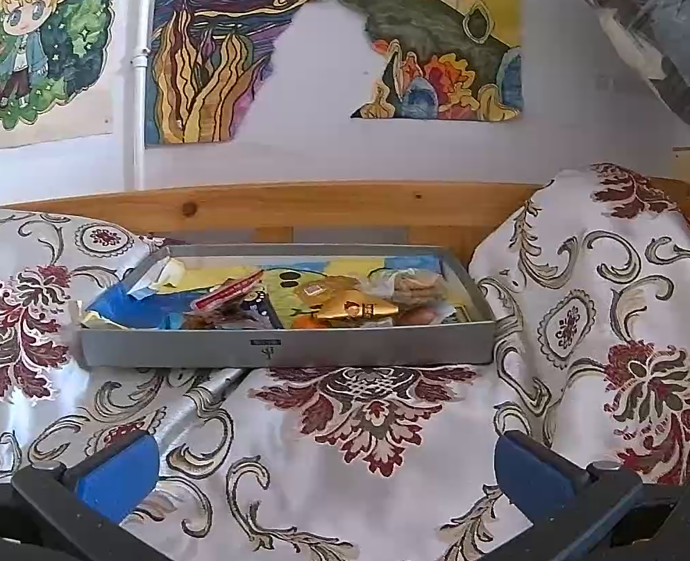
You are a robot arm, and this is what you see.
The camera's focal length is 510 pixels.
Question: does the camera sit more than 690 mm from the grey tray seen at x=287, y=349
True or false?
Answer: false

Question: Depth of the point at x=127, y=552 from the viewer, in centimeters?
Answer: 5.9

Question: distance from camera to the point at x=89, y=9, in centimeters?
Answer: 64.5

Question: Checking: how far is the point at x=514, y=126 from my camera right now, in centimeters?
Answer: 67.5

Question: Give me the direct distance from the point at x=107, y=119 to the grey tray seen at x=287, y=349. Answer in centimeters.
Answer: 49.9

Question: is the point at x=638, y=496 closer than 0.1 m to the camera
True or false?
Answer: true

